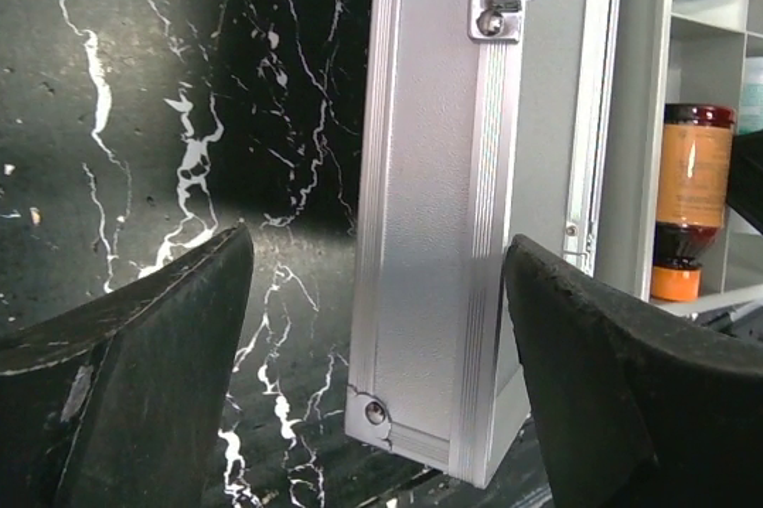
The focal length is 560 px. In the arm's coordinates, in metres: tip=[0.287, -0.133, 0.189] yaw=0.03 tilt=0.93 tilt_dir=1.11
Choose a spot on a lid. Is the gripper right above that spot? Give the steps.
Lid: at (670, 285)
Where the gripper would land: (375, 242)
Error right in the image ≈ 0.189 m
Error up in the image ≈ -0.049 m
Image right, in the arm's axes = (cos(yaw), sin(yaw)) = (cos(0.03), sin(0.03)) = (1.000, 0.030)
Image up, in the arm's axes = (-sin(yaw), cos(yaw)) = (-0.030, 1.000)
Move = error right × image right + error up × image up = 0.189 × (1.000, 0.030) + (-0.049) × (-0.030, 1.000) = (0.190, -0.043) m
Target = tip + move = (0.287, -0.133) + (0.190, -0.043) = (0.477, -0.176) m
Distance to move = √(0.190² + (-0.043)²) = 0.195 m
Lined up (within 0.02 m)? 0.195 ≥ 0.02, so no
